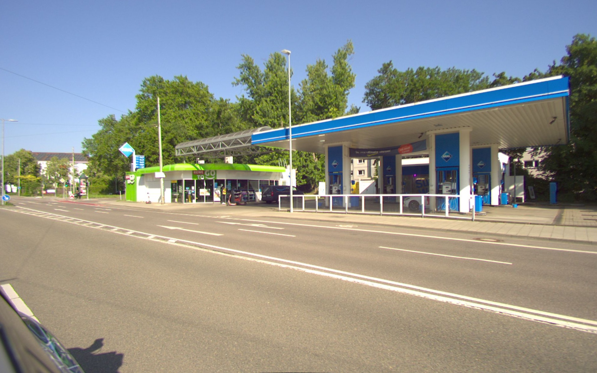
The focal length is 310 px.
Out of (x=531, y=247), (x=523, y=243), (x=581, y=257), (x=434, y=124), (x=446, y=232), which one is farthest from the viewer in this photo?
(x=434, y=124)

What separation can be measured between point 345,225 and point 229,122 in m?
51.1

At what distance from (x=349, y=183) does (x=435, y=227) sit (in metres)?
10.4

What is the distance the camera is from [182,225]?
13.6 meters

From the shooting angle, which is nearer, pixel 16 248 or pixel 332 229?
pixel 16 248

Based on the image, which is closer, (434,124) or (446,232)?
(446,232)

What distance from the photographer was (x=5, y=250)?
302 inches

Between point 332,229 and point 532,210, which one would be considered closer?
point 332,229

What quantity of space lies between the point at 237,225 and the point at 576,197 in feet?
110

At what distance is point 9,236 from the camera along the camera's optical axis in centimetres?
1028

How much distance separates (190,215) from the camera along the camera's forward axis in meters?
19.5

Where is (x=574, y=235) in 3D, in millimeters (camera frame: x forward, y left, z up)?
(9687, -8768, -1511)

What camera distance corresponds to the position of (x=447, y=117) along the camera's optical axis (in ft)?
48.6

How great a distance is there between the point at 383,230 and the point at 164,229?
324 inches

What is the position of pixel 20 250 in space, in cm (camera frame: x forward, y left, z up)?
(759, 668, -156)

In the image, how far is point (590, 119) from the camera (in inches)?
1107

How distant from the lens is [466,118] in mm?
15309

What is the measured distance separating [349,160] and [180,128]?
43.1 metres

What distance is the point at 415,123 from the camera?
16.4 m

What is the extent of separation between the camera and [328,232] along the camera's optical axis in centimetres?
1083

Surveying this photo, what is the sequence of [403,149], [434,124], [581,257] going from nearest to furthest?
[581,257] < [434,124] < [403,149]

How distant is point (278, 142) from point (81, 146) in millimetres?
66384

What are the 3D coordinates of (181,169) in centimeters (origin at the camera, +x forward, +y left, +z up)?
(3036, 1096, 149)
